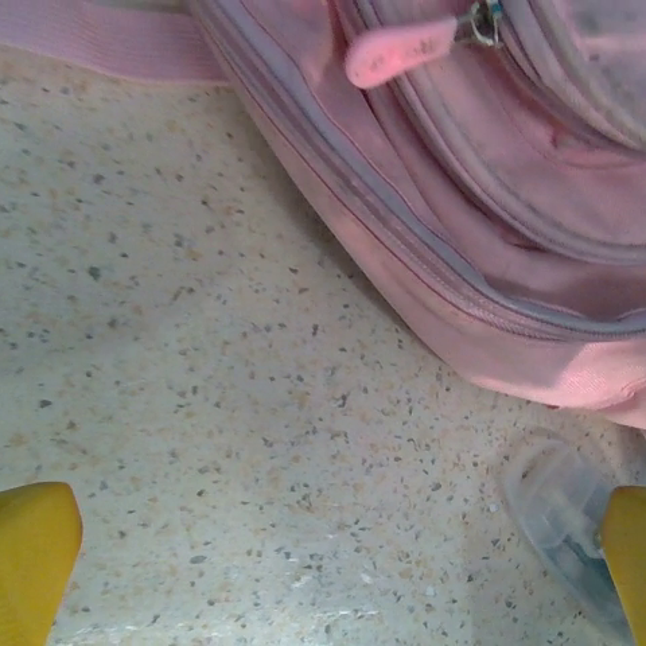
Where is the bag seen at (x=544, y=191) relative to the pink strap seen at (x=129, y=43) in the image, left or right?
[1] left
[2] right
2
Which vertical image direction should the gripper follow to line up with the pink strap seen at (x=129, y=43)?
[1] up
[2] down
1
Tell me: right or left, which direction moves the gripper toward the zipper seen at (x=281, y=94)?
[1] left
[2] right
1
Based on this camera view, which vertical direction (down or up) decreases the gripper's distance from the zipper seen at (x=281, y=94)?
[1] up
[2] down
1
Gripper should back off from the bag seen at (x=544, y=191). Down or up in the image?
[1] down
[2] up
1
